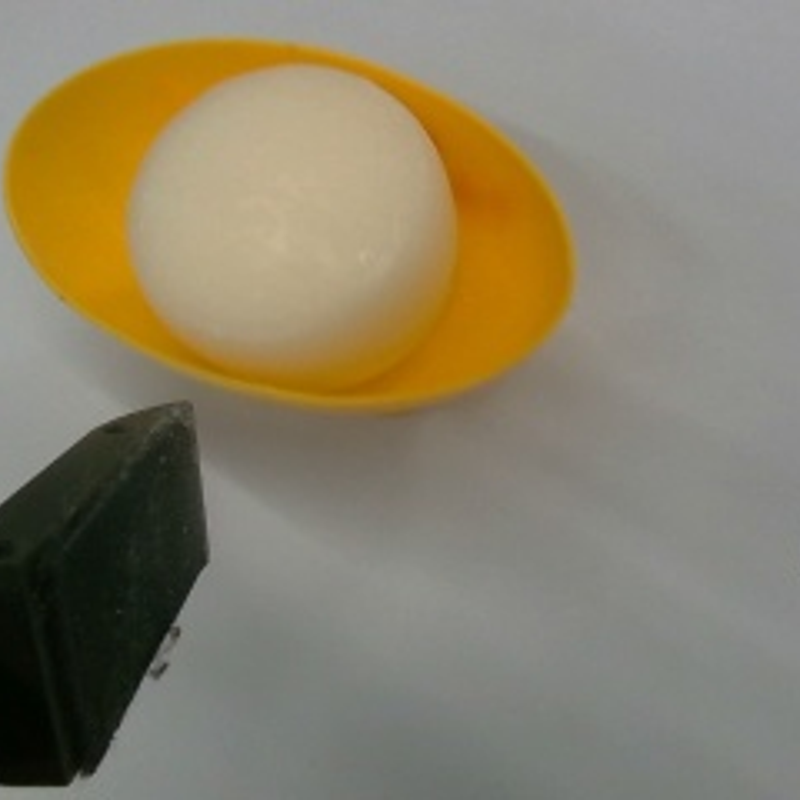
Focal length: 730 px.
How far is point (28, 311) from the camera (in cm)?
21.3
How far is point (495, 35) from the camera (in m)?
0.22
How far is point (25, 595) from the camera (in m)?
0.06
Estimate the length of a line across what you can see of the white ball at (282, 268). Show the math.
True size ≈ 6.6 cm
Edges: (255, 378), (332, 71)
Size in pixels = √((332 - 255)² + (378 - 71)²) = 317 px
